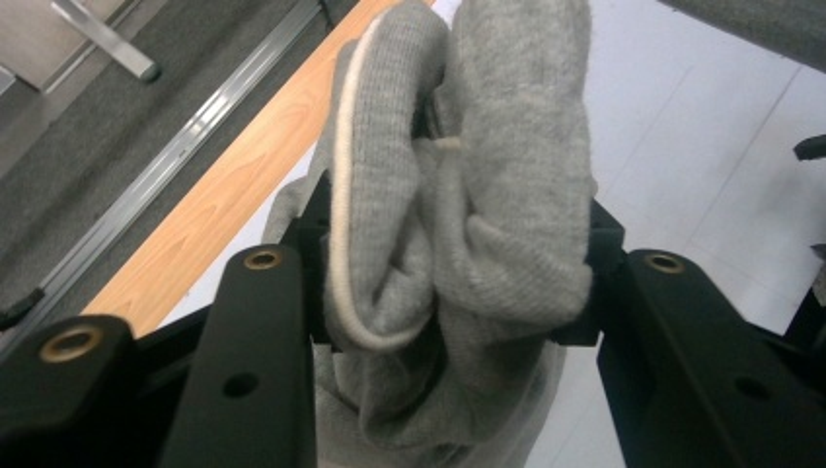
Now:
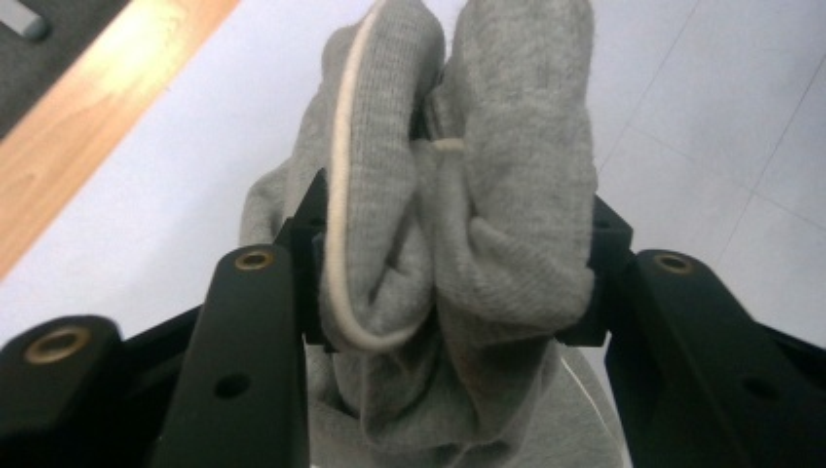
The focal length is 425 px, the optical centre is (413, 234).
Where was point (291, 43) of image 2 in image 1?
hidden
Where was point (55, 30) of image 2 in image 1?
[163, 73]
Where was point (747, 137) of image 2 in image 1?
[688, 204]
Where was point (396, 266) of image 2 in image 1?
moved
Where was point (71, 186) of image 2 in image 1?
[238, 215]
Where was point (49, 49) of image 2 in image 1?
[158, 88]
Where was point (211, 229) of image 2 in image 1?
hidden
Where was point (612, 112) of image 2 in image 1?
[597, 183]
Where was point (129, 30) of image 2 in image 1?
[275, 112]
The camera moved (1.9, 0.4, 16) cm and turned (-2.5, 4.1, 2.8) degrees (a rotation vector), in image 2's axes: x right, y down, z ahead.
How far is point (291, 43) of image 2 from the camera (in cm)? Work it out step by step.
In image 1: hidden, so can't triangulate
Depth by eye ≈ 31.9 cm
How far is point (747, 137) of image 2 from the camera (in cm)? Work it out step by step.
In image 1: (688, 204)
Lens distortion: small
Without the rotation = (688, 204) rotated by (2.5, -4.1, -2.8) degrees = (646, 175)
Disparity in x = 646 − 747 = -101 px
Pixels from centre = 646 − 413 = 233 px
Depth = (focal length × move right − pixels from centre × move ahead) ÷ disparity = (425 × 1.9 − 233 × 16) ÷ (-101) = (807.5 − 3728) ÷ (-101) = -2920.5 ÷ (-101) = 28.9 cm
